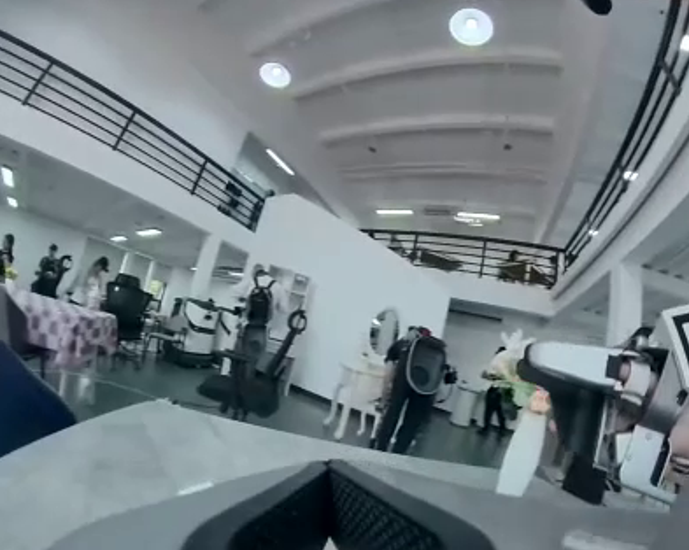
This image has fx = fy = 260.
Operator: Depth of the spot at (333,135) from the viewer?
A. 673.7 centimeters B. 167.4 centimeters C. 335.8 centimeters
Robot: A
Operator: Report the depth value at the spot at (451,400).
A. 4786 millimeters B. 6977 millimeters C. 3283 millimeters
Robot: A
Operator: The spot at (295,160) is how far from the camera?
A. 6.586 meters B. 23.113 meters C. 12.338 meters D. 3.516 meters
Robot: A
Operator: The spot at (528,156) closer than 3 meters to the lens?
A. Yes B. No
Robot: B
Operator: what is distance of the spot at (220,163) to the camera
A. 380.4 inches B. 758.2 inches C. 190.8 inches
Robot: C
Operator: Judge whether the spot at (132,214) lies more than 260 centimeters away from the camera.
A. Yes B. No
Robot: A
